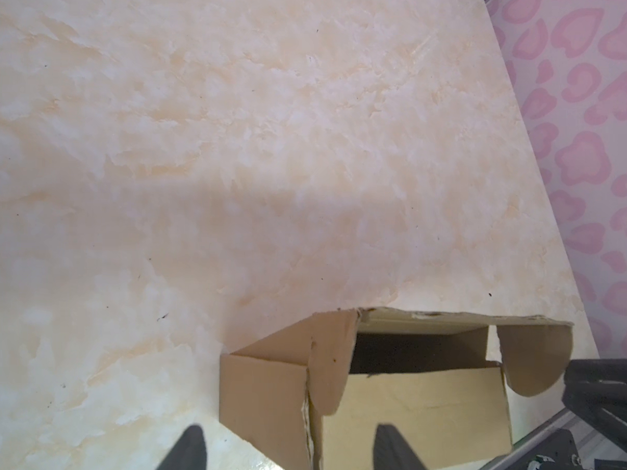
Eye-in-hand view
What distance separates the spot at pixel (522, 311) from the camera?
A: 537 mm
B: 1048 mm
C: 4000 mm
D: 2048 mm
A
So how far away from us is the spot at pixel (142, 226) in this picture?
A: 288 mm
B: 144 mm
A
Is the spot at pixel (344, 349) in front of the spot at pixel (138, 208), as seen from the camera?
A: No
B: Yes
B
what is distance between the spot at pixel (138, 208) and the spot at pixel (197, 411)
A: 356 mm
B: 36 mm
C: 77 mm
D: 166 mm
D
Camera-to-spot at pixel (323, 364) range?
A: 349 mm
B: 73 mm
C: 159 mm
C
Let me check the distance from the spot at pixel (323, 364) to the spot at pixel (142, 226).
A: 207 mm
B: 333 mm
A
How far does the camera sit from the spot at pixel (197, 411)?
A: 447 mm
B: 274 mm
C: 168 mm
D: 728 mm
B
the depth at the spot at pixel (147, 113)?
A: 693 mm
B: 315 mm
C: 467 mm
B
